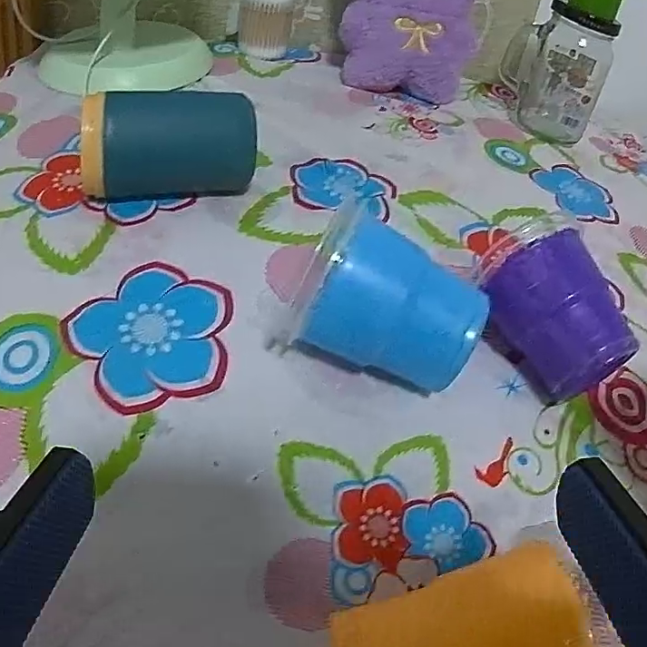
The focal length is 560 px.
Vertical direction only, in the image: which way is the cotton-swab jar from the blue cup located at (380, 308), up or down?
up
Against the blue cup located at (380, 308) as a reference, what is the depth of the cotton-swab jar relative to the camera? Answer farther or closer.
farther
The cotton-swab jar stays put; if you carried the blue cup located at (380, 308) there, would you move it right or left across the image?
left
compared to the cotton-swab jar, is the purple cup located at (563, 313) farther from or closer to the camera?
closer
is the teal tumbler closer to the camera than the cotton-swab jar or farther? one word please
closer
